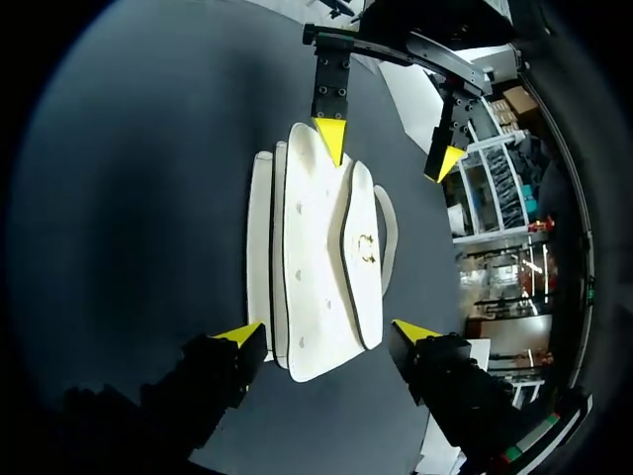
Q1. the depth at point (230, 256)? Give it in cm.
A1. 15.9 cm

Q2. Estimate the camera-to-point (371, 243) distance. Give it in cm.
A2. 20.5 cm

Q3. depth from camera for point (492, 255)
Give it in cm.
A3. 247.9 cm

